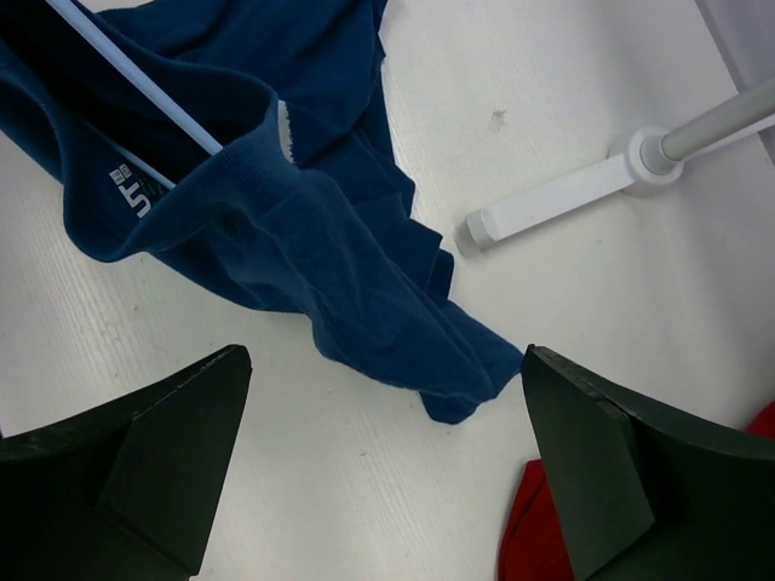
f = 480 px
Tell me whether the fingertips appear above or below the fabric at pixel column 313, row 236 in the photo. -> below
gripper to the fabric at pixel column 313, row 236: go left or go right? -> left
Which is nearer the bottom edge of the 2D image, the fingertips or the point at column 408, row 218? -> the fingertips
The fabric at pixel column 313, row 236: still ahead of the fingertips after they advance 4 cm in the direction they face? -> nope
